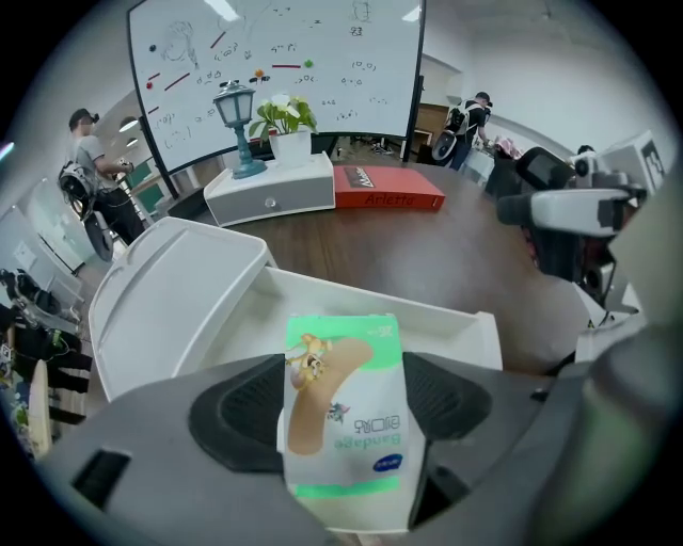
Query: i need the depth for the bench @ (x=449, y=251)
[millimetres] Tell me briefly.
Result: Around 250mm.
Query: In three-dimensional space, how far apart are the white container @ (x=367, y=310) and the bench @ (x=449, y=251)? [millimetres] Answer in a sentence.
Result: I get 210mm.
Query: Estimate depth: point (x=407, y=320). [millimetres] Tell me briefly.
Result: Roughly 138mm.
